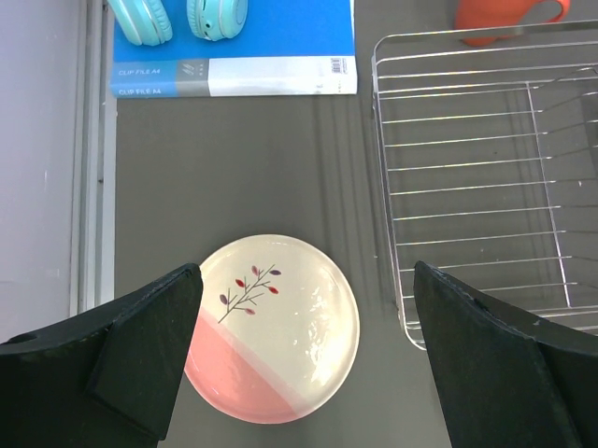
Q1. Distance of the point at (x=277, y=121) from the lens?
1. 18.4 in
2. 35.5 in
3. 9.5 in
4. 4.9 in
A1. 1

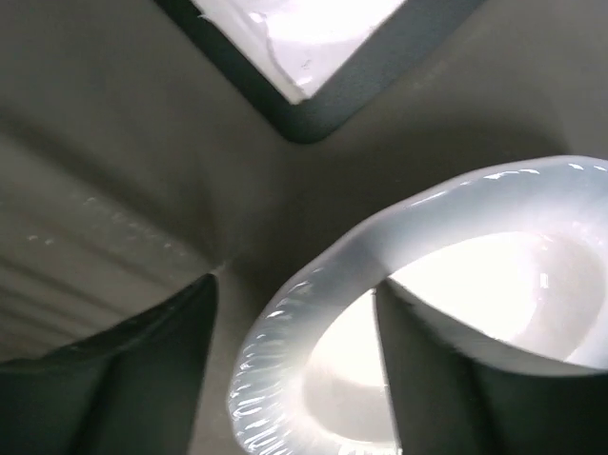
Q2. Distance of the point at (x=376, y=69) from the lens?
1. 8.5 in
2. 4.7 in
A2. 2

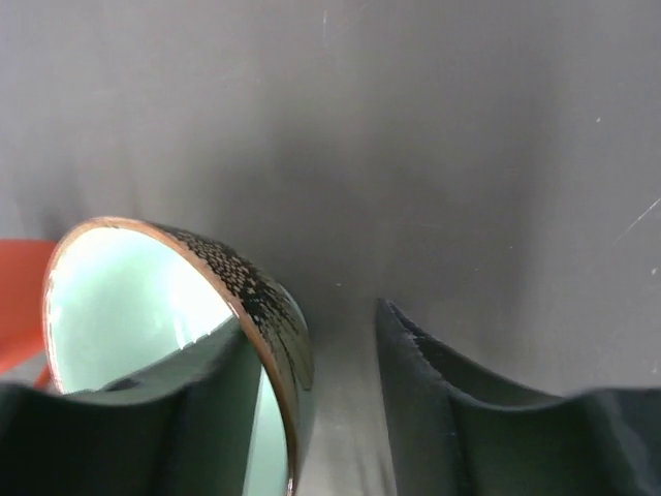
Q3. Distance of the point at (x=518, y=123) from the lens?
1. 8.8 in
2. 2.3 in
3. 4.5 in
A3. 3

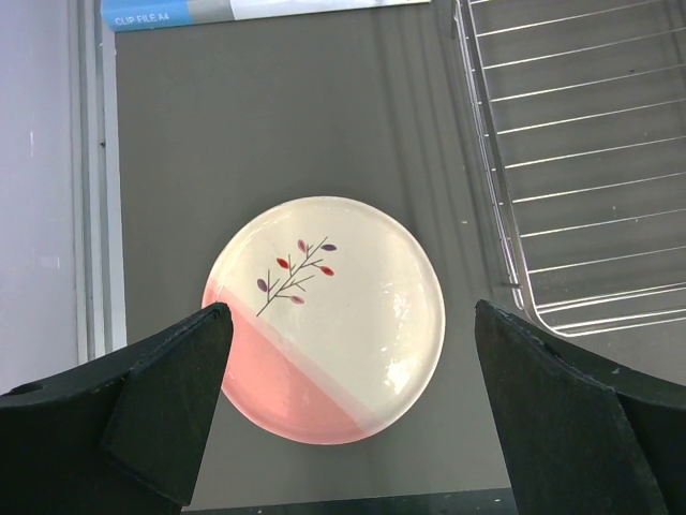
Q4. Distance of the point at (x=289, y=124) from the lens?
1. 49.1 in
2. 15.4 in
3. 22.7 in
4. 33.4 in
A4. 2

